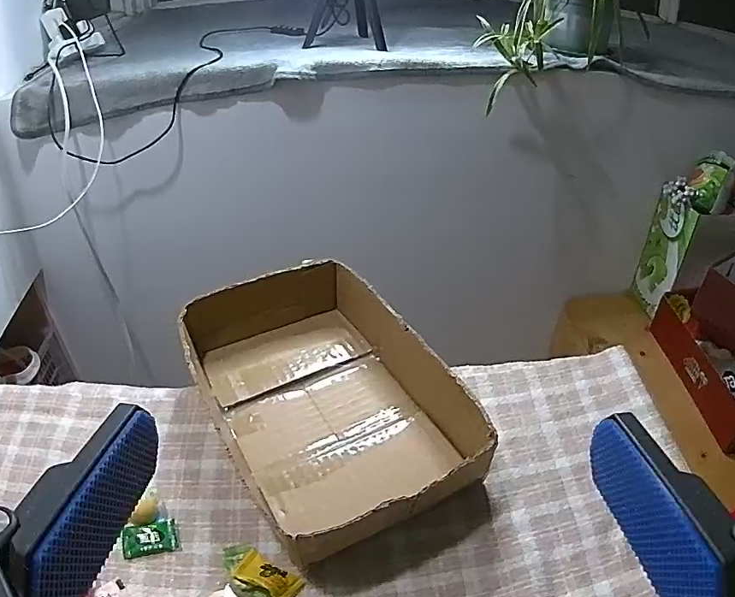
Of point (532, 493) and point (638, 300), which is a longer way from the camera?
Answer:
point (638, 300)
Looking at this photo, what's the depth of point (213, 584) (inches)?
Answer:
12.7
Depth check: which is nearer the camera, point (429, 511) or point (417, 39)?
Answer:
point (429, 511)
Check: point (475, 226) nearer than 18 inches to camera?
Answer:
No.
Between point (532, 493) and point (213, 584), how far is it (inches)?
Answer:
9.8
